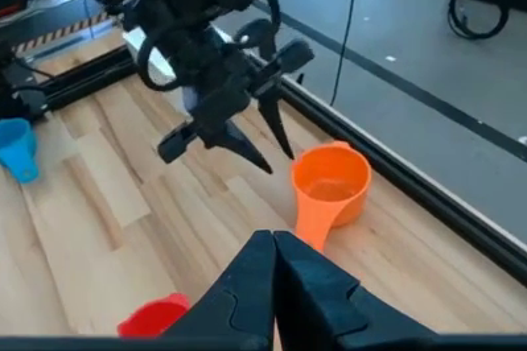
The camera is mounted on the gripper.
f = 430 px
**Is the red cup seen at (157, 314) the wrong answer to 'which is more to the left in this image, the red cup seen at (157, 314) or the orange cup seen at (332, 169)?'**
no

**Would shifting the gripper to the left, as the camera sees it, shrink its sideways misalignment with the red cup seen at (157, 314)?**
yes

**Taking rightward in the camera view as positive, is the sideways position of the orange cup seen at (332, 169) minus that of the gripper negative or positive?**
positive

